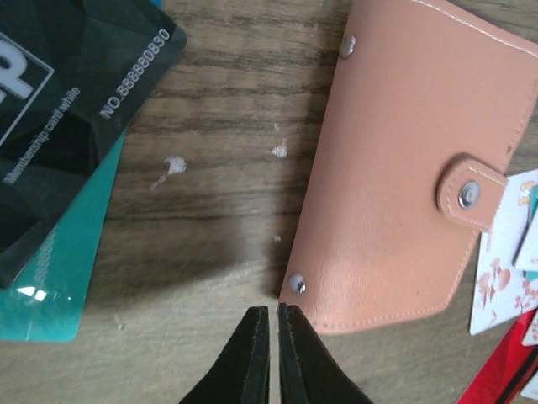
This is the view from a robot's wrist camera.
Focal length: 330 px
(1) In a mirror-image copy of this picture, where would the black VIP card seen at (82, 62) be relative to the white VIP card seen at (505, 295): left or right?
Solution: right
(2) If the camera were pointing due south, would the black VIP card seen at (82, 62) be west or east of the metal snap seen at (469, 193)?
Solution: east
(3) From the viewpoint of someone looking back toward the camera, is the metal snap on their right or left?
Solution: left
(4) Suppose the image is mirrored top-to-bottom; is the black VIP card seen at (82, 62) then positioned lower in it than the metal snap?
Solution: yes
